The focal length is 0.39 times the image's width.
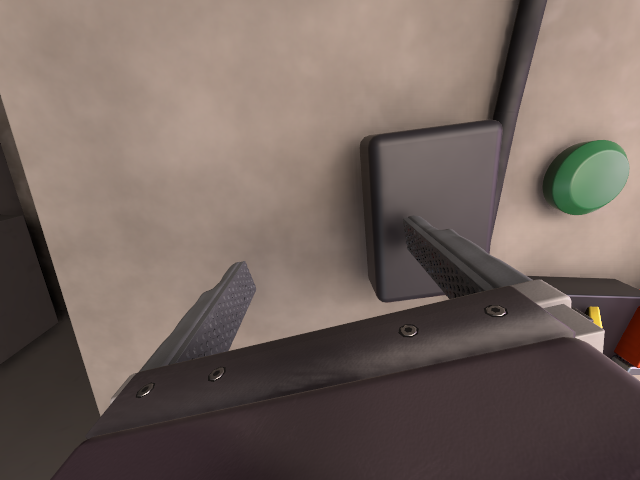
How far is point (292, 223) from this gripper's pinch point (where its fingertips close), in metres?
0.061

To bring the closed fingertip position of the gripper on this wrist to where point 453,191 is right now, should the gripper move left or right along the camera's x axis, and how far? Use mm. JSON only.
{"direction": "right", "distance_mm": 88}

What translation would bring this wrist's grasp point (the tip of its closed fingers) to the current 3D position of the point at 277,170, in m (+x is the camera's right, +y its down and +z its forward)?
(-0.039, -0.067, 0.031)

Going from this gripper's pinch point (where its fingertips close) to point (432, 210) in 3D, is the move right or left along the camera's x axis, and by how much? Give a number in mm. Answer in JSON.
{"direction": "right", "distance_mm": 75}

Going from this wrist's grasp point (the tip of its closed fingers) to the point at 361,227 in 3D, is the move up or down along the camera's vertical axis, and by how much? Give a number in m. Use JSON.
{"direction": "up", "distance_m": 0.022}

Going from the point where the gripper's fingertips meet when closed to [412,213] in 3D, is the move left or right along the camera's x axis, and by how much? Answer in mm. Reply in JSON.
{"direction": "right", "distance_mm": 61}

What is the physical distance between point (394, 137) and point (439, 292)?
0.407ft

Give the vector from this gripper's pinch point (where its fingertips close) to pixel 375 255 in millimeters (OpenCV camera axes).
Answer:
(38, 1, 17)

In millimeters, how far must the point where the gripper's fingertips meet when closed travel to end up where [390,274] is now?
55

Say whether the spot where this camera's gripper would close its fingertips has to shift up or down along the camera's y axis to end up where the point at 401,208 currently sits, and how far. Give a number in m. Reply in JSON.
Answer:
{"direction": "up", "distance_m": 0.033}

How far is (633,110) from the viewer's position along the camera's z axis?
0.213 meters

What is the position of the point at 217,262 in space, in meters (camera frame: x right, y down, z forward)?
(-0.093, 0.020, 0.242)

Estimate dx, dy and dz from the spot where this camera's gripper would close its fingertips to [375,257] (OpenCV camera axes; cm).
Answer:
(3.8, 0.3, 1.8)

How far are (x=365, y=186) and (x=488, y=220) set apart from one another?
0.092 meters

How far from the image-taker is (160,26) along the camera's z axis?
0.181 metres

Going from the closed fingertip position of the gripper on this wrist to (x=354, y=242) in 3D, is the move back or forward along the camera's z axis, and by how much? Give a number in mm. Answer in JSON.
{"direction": "forward", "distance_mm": 56}

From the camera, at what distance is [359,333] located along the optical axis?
6.9 cm

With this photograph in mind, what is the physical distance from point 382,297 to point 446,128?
128mm

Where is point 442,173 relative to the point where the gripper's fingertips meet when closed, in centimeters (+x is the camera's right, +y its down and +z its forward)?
(7.8, -5.5, -0.7)

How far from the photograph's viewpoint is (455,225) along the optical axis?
0.192 m
